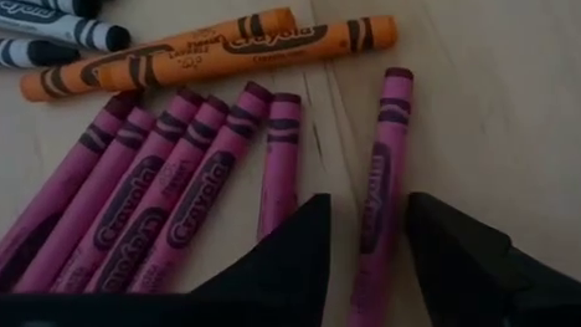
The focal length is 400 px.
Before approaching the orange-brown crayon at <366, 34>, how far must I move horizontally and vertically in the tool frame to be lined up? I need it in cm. left by 0.3, up by 4.5
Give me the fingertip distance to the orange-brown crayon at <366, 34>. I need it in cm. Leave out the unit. 5.0
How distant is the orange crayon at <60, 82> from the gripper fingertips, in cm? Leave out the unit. 10.1
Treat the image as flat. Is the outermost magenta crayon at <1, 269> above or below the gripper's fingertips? below
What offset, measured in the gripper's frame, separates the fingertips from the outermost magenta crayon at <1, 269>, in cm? left by 10.6, down by 1.6, back by 0.4
